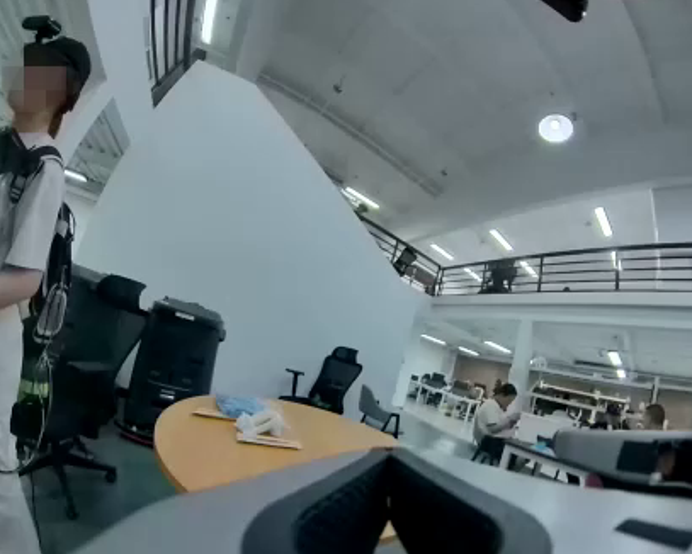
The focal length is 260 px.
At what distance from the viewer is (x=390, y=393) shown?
322.8 centimetres

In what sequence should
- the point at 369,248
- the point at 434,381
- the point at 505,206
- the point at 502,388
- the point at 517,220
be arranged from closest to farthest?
the point at 502,388, the point at 369,248, the point at 505,206, the point at 517,220, the point at 434,381

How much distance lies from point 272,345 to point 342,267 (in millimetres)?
1171

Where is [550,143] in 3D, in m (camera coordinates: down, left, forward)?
(-2.835, -3.819, 3.920)

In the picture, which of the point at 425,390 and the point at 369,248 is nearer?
the point at 369,248

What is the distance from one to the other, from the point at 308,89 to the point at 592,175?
577.5cm

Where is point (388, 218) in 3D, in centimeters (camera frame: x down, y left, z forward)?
(-203.1, -140.9, 872.8)

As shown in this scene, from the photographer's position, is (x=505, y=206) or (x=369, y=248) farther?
(x=505, y=206)

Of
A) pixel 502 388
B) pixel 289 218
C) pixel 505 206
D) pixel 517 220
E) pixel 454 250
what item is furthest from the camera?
pixel 454 250

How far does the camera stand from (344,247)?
305.8cm

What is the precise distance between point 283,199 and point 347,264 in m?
1.010

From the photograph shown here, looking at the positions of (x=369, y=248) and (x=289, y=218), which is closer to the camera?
(x=289, y=218)

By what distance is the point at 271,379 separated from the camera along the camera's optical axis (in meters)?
2.458

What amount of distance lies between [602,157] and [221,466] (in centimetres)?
596.3

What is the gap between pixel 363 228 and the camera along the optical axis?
3226 millimetres

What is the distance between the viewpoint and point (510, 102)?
3657 mm

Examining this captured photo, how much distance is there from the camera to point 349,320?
3.009 metres

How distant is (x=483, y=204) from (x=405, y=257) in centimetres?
227.5

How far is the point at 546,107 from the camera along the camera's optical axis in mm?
3362

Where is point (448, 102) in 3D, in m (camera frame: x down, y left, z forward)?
(-3.403, -1.781, 4.299)

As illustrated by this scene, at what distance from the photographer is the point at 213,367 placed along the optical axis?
172.4 centimetres

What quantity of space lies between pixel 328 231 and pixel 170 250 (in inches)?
63.17

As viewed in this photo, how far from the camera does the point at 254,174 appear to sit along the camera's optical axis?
259.0cm
